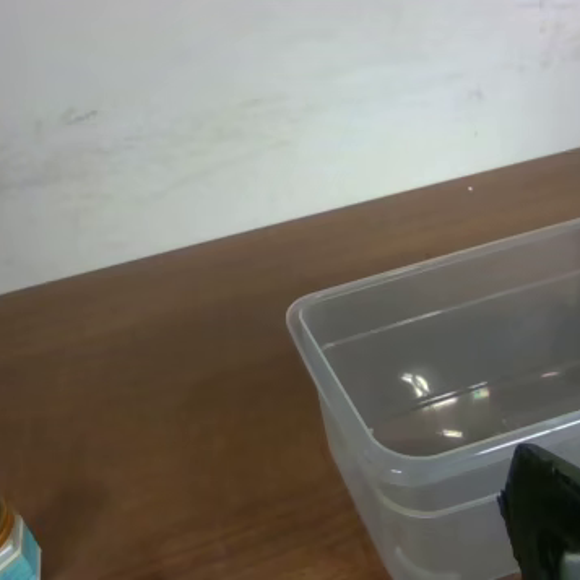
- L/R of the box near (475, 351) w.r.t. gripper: right
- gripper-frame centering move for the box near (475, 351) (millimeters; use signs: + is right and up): 140, -110
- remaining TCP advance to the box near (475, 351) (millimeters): 211
